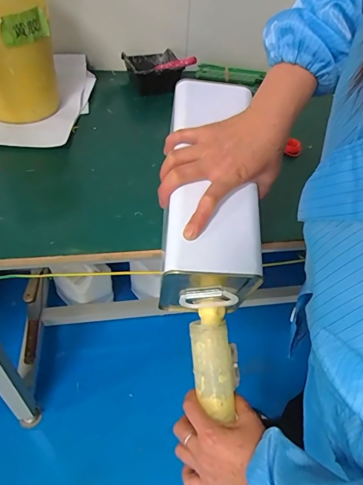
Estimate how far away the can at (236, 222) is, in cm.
47.0
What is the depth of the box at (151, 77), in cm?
90.3
